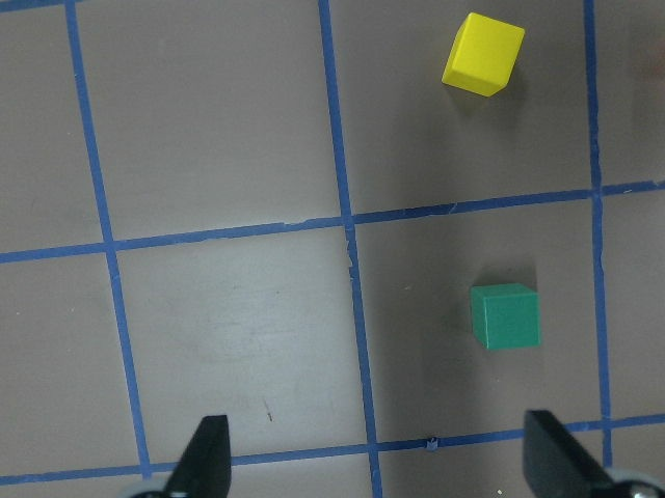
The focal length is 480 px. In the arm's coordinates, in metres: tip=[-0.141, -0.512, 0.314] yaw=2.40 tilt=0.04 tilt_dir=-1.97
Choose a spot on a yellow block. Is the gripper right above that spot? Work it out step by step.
Yellow block: pixel (483, 54)
Going straight down, the gripper lands at: (355, 284)
Offset right in the image: about 0.110 m
Offset up in the image: about 0.201 m
Image right, in the arm's axes = (cos(yaw), sin(yaw)) = (cos(2.40), sin(2.40)) = (-0.737, 0.675)
Image up, in the arm's axes = (-sin(yaw), cos(yaw)) = (-0.675, -0.737)
Move = offset right * image right + offset up * image up = 0.110 * (-0.737, 0.675) + 0.201 * (-0.675, -0.737) = (-0.217, -0.074) m
Target = tip + move = (-0.141, -0.512) + (-0.217, -0.074) = (-0.358, -0.586) m
Length of the move = sqrt((-0.217)^2 + (-0.074)^2) = 0.229 m
Lined up (within 0.02 m)? 0.229 >= 0.02, so no
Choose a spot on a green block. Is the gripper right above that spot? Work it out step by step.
Green block: pixel (506, 316)
Going straight down, the gripper lands at: (355, 284)
Offset right in the image: about 0.132 m
Offset up in the image: about -0.023 m
Image right, in the arm's axes = (cos(yaw), sin(yaw)) = (cos(2.40), sin(2.40)) = (-0.737, 0.675)
Image up, in the arm's axes = (-sin(yaw), cos(yaw)) = (-0.675, -0.737)
Move = offset right * image right + offset up * image up = 0.132 * (-0.737, 0.675) + (-0.023) * (-0.675, -0.737) = (-0.082, 0.106) m
Target = tip + move = (-0.141, -0.512) + (-0.082, 0.106) = (-0.223, -0.406) m
Length of the move = sqrt((-0.082)^2 + 0.106^2) = 0.134 m
Lined up (within 0.02 m)? 0.134 >= 0.02, so no
